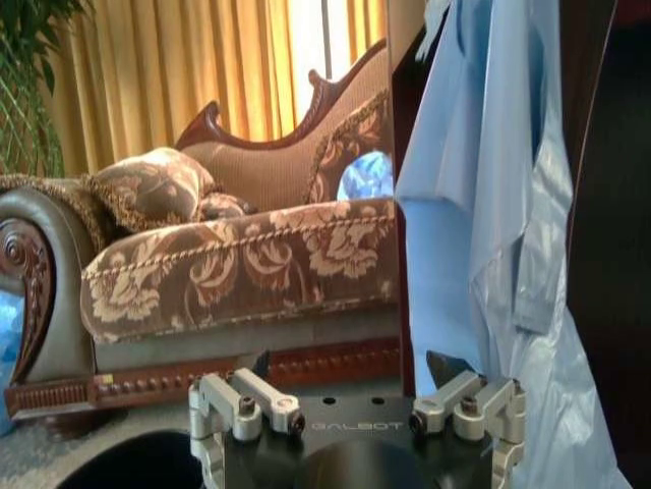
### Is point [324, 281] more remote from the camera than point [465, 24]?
Yes.

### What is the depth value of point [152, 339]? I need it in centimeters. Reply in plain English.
Along the camera's viewing axis, point [152, 339] is 97.1 cm out.

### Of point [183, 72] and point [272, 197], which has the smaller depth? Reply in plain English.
Point [183, 72] and point [272, 197] differ in depth, and the closer of them is point [272, 197].

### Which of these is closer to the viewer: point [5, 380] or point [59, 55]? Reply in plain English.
Of point [5, 380] and point [59, 55], the lower depth value goes to point [5, 380].

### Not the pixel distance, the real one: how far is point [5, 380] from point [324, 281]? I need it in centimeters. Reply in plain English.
The 3D distance between point [5, 380] and point [324, 281] comes to 112.9 cm.

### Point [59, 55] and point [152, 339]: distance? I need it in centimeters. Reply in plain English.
A straight line from point [59, 55] to point [152, 339] would be 217.0 cm long.

